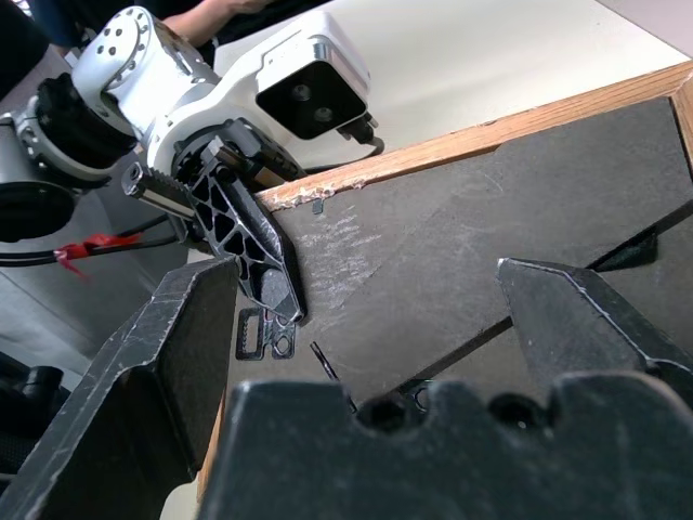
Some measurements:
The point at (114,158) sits 0.291 m from the camera.
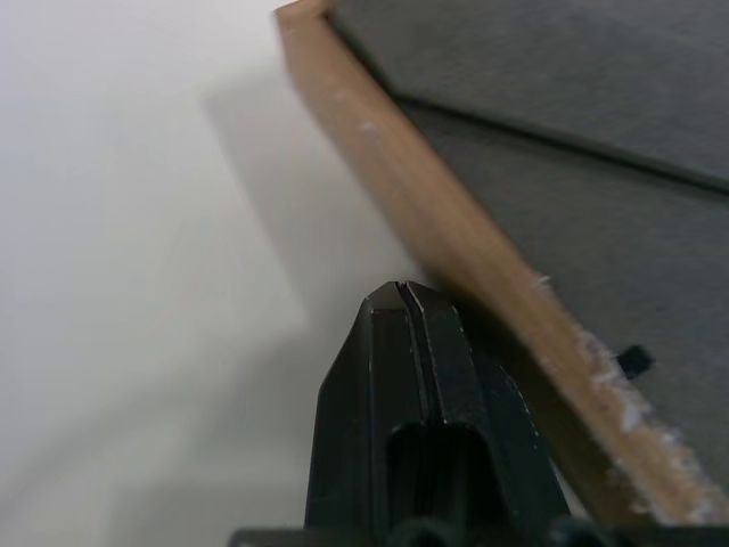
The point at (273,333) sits 0.098 m from the camera.
